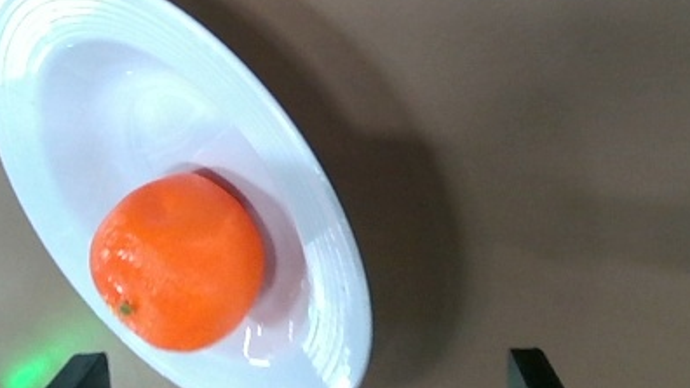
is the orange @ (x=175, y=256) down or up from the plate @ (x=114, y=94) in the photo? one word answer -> down
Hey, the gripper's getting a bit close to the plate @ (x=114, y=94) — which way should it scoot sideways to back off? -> right
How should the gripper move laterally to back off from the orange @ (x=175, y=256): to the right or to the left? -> right
